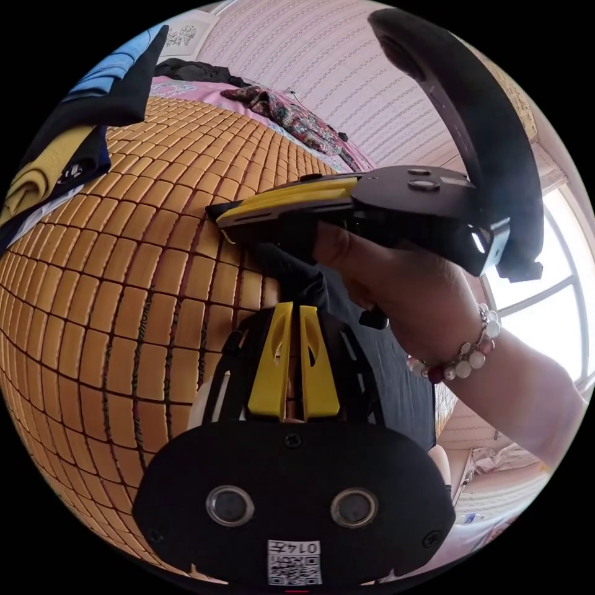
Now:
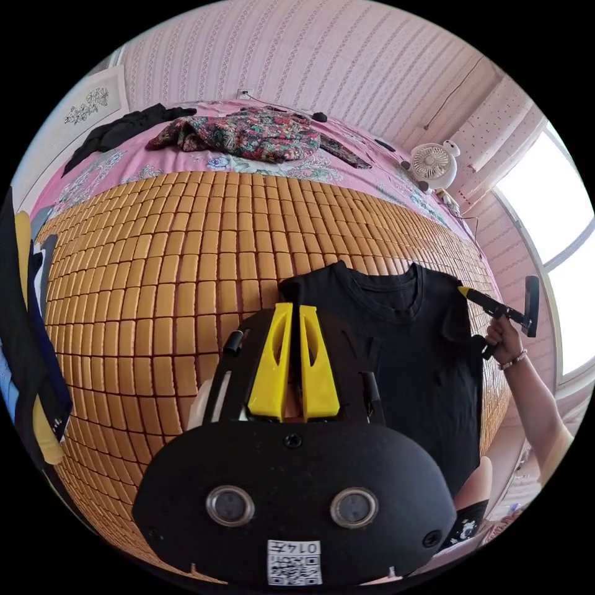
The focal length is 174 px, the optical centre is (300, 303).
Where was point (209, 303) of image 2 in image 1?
[269, 180]
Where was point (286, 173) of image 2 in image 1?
[317, 156]
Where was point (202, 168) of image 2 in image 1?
[266, 125]
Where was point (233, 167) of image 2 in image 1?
[285, 135]
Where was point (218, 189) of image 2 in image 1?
[277, 140]
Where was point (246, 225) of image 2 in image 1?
[293, 165]
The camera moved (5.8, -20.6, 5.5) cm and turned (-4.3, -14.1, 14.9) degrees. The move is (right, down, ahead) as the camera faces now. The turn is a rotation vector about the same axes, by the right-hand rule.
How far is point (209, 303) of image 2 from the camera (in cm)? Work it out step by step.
Same point in image 1: (269, 180)
Lens distortion: too large to triangulate
Depth by eye ~ 18.1 cm
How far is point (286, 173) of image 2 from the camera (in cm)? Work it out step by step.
Same point in image 1: (317, 156)
Lens distortion: too large to triangulate
Depth by eye ~ 32.8 cm
